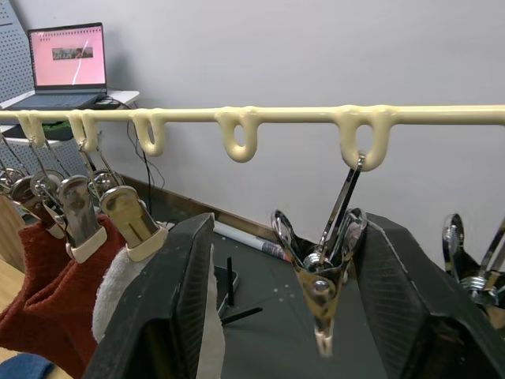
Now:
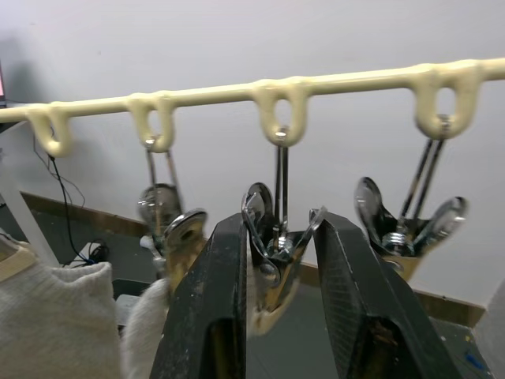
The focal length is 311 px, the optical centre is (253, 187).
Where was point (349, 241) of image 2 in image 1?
on the gripper
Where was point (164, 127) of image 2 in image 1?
moved
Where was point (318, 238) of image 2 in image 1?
on the gripper
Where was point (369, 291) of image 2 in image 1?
on the gripper
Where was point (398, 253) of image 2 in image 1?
on the gripper
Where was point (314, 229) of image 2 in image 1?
on the gripper
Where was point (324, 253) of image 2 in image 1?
on the gripper
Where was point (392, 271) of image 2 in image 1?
on the gripper
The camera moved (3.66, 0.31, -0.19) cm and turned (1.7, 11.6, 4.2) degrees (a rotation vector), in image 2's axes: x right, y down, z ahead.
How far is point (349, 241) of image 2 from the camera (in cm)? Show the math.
Same point in image 1: it moves with the camera, so can't triangulate
Depth ~ 8.0 cm
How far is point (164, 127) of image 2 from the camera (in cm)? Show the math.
Same point in image 1: it moved, so can't triangulate
Depth ~ 13.7 cm
